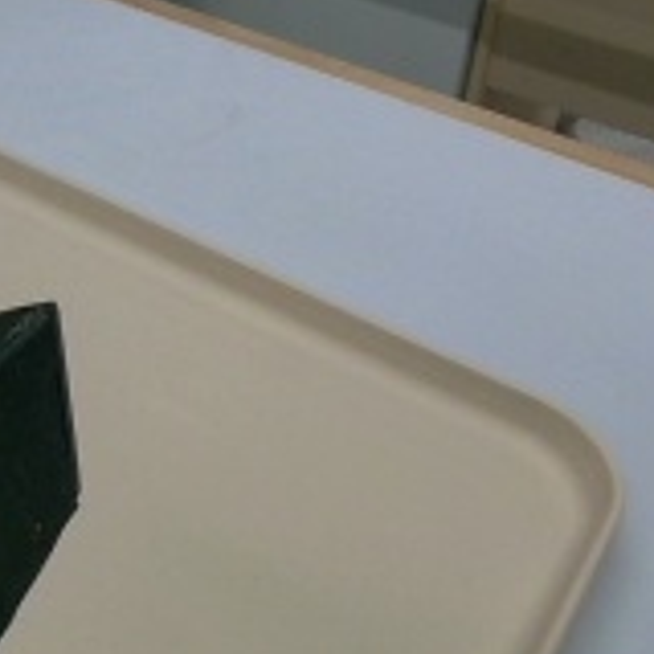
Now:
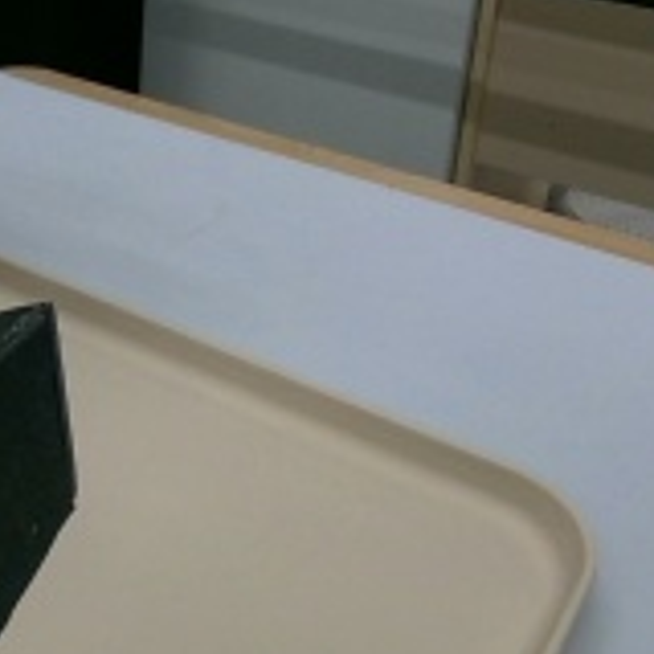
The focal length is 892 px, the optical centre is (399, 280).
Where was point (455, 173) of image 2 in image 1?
[465, 95]
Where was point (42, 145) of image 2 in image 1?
[46, 38]
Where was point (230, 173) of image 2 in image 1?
[243, 78]
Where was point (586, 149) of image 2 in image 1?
[601, 77]
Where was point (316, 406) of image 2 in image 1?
[333, 324]
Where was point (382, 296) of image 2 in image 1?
[399, 213]
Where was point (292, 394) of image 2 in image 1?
[307, 310]
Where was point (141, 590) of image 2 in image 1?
[148, 506]
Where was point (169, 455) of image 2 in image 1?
[178, 367]
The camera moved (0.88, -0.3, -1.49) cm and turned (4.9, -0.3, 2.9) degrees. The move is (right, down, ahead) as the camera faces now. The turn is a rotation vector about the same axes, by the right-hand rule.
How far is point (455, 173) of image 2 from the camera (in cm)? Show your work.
Same point in image 1: (465, 95)
Lens distortion: small
With the camera's turn undone = (465, 95) rotated by (-4.9, 0.3, -2.9) degrees = (461, 170)
Parallax in x = 461 - 455 = 6 px, too small to triangulate
Depth ~ 154.0 cm
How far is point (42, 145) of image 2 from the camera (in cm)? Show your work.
Same point in image 1: (46, 38)
Lens distortion: small
With the camera's turn undone = (46, 38) rotated by (-4.9, 0.3, -2.9) degrees = (48, 136)
Parallax in y = 136 - 145 = -9 px, too small to triangulate
Depth ~ 50.6 cm
